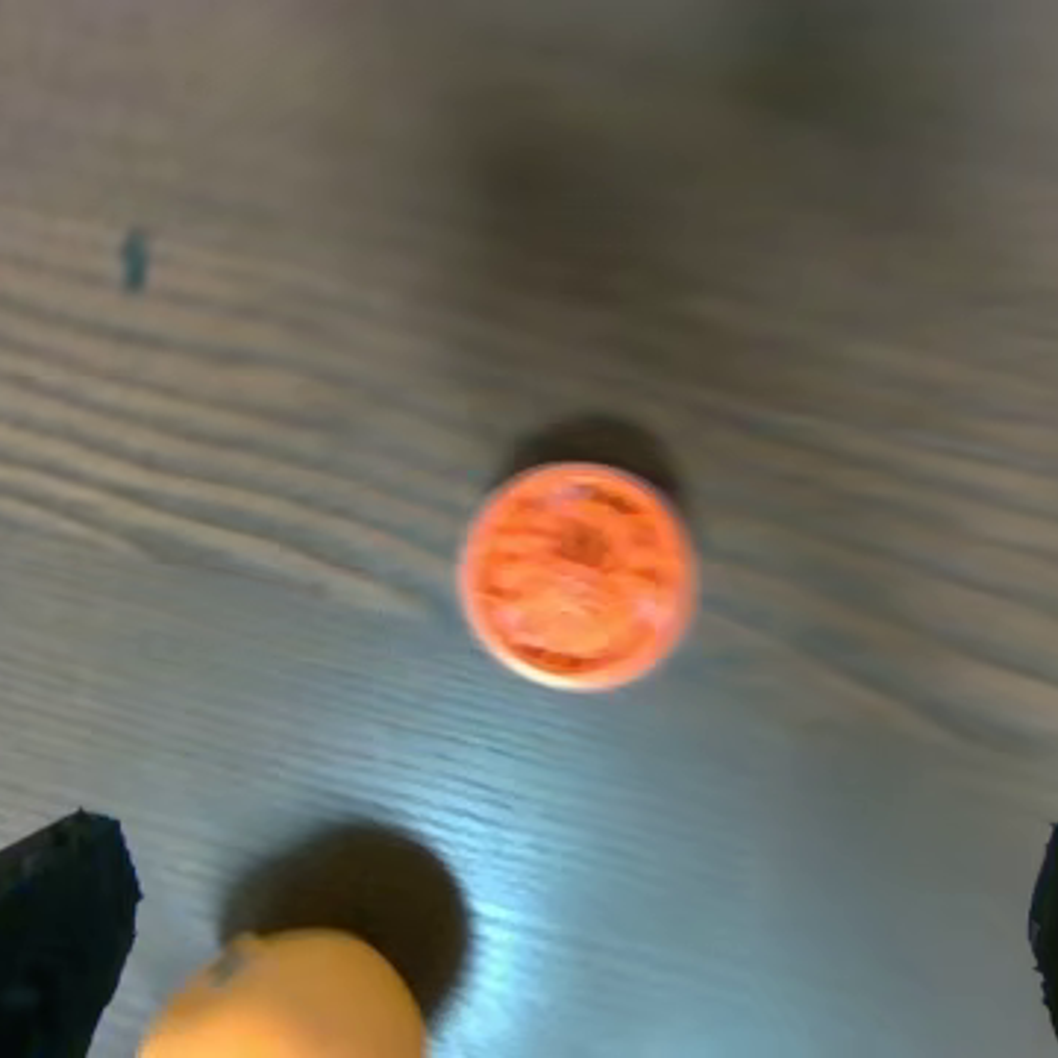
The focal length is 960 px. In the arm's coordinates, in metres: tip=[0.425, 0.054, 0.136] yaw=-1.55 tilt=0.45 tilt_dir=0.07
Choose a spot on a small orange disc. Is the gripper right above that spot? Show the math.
Small orange disc: pixel (577, 574)
Where the gripper would land: (574, 671)
Gap right in the picture ≈ 0.000 m
Gap up in the picture ≈ 0.023 m
Picture right, in the arm's axes = (cos(yaw), sin(yaw)) = (cos(-1.55), sin(-1.55)) = (0.021, -1.000)
Picture up, in the arm's axes = (-sin(yaw), cos(yaw)) = (1.000, 0.021)
Move = gap right · picture right + gap up · picture up = 0.000 · (0.021, -1.000) + 0.023 · (1.000, 0.021) = (0.023, 0.000) m
Target = tip + move = (0.425, 0.054) + (0.023, 0.000) = (0.448, 0.054) m
Distance to move = √(0.023² + 0.000²) = 0.023 m
Lined up (within 0.02 m)? 0.023 ≥ 0.02, so no
